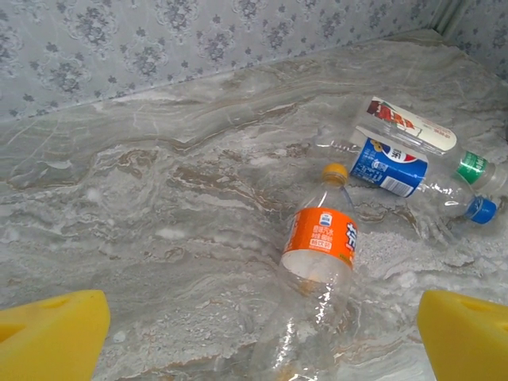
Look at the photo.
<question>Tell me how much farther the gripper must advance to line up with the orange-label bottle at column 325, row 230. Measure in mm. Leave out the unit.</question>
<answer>182</answer>
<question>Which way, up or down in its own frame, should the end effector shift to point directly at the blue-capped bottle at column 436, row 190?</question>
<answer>down</answer>
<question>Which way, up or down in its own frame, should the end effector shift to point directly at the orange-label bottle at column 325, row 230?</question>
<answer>down</answer>
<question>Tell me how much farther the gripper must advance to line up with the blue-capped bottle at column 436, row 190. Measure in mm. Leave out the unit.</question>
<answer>273</answer>
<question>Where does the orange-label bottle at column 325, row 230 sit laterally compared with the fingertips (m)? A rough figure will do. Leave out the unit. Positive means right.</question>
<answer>+0.06</answer>
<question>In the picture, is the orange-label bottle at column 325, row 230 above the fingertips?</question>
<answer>yes</answer>
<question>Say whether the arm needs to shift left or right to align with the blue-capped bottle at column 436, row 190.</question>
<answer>right</answer>
